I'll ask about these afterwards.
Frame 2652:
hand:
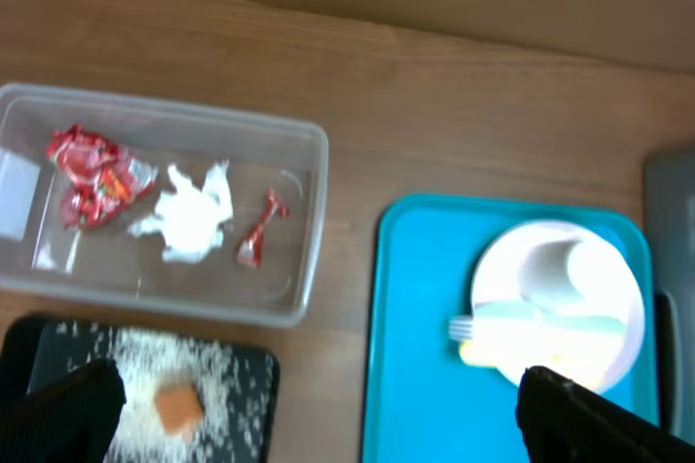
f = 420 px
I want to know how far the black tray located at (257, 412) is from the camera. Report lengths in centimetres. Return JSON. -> {"value_cm": 43.2}
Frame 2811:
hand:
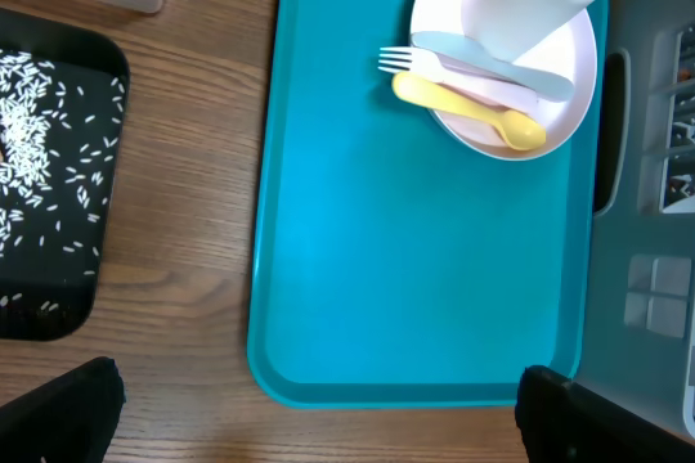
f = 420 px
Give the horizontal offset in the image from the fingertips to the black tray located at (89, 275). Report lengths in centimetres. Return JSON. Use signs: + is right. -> {"right_cm": -15.6}
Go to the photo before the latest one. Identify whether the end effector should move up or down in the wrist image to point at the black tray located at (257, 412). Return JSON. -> {"value": "down"}
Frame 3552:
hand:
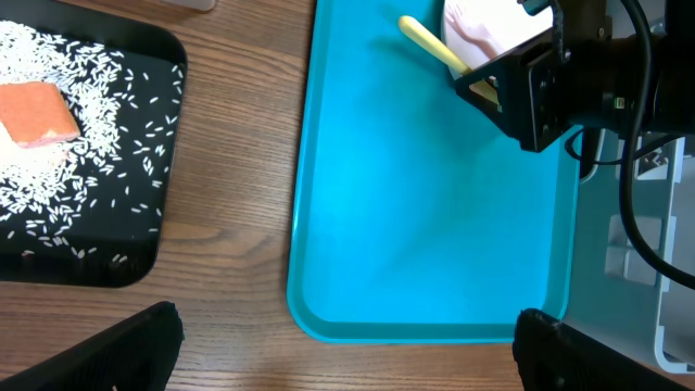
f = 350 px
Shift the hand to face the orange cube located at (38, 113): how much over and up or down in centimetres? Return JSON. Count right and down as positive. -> {"right_cm": -21.4, "down_cm": -1.8}
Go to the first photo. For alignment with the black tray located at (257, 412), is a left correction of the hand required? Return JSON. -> {"value": true}
